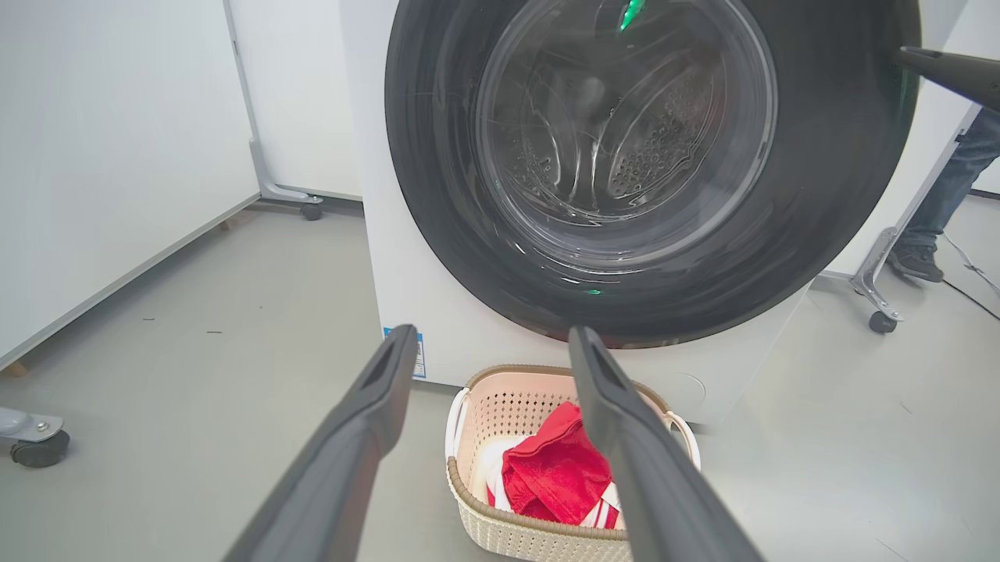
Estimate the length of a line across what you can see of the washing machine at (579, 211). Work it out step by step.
Physical span ≈ 52.8 cm
Opposite edges: (365, 211), (869, 211)
Span in pixels = 869 − 365 = 504 px
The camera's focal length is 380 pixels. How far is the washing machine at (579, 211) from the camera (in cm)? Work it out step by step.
Distance from the camera = focal length × physical span ÷ span in pixels = 380 × 52.8 ÷ 504 = 39.8 cm
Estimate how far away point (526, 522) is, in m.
0.37
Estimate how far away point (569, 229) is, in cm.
49.7
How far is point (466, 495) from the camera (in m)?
0.38
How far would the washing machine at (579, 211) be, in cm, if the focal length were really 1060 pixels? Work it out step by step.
Distance from the camera = focal length × physical span ÷ span in pixels = 1060 × 52.8 ÷ 504 = 111.0 cm
